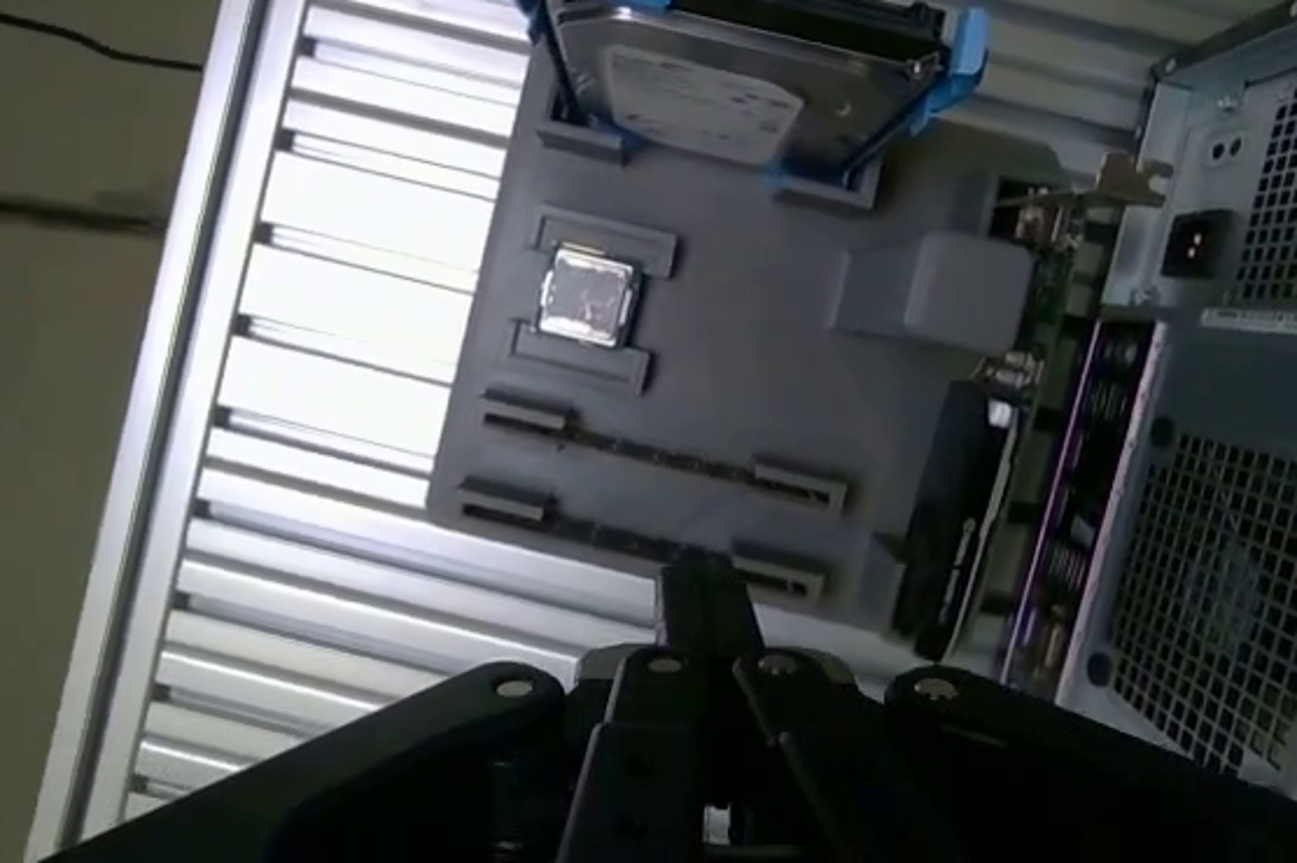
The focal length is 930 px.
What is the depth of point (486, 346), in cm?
36.9
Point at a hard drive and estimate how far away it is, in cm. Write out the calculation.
Position in the image: (738, 96)
Edge pixels: (520, 4), (933, 113)
Size in pixels = √((933 − 520)² + (113 − 4)²) = 427 px
Actual size ≈ 11.1 cm
Distance = focal length × actual size ÷ size in pixels = 930 × 11.1 ÷ 427 = 24.2 cm
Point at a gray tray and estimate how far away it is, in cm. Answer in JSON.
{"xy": [707, 327], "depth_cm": 36.8}
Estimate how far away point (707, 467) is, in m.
0.366
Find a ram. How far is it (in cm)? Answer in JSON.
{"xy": [665, 455], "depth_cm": 36.8}
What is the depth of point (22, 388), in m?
1.162
